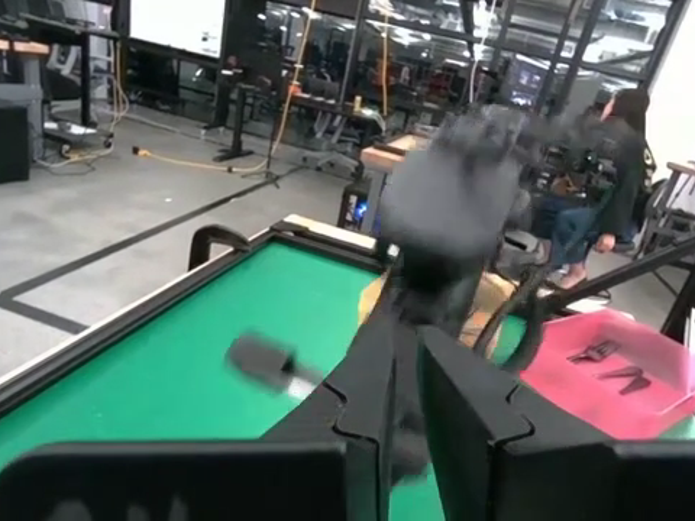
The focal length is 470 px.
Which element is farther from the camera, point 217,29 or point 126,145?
point 217,29

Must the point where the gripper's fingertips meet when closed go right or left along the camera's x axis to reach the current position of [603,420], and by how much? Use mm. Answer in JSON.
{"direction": "right", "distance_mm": 286}

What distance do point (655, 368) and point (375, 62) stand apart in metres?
3.936

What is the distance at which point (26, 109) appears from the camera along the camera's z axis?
2929 millimetres

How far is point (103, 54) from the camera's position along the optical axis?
451.0cm

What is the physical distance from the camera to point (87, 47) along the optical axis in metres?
3.721

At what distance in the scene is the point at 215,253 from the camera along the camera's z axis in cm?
82.5

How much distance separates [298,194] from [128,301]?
212.8cm

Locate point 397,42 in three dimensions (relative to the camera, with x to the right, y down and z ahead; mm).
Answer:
(445, -1933, 4153)

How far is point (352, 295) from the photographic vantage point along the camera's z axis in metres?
0.761

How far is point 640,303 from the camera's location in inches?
129.22

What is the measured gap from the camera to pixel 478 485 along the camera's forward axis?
0.064 meters

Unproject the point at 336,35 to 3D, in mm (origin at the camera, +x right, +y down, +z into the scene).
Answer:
(-92, -1966, 4107)

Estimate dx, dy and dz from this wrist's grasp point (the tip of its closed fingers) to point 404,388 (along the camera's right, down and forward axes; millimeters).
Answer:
(17, 48, 140)

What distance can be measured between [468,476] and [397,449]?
0.178 m

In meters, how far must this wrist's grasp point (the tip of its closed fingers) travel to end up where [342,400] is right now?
0.042

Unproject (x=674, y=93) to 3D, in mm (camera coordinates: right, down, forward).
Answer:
(2874, -1473, 4011)

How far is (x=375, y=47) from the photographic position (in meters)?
4.100

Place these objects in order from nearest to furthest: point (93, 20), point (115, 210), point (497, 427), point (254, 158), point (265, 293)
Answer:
point (497, 427), point (265, 293), point (115, 210), point (93, 20), point (254, 158)

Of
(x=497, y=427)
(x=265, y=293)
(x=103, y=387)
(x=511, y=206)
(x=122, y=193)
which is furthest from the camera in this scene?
(x=122, y=193)

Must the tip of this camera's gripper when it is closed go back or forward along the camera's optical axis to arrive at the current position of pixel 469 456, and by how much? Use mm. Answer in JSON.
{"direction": "back", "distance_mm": 41}

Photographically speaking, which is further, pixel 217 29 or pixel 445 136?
pixel 217 29

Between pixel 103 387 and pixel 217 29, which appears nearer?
pixel 103 387

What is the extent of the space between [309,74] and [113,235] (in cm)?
226.2

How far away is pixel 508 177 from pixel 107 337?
18.65 inches

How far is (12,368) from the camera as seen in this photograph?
5.220ft

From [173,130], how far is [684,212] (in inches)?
193.66
